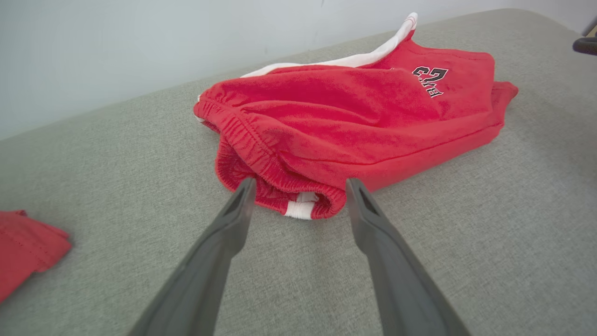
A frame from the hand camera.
| depth difference (the point at x=491, y=303 farther than the point at x=204, y=295) | 0.075m |
| depth of the point at x=260, y=302 | 0.136m |
| camera depth of the point at x=46, y=90 | 0.335m |
| the point at x=465, y=72 distance to camera | 0.224m |
| farther item, the point at x=170, y=70 vs the point at x=149, y=201 | the point at x=170, y=70 |
| the point at x=170, y=70 → the point at x=260, y=302 length | 0.403m |
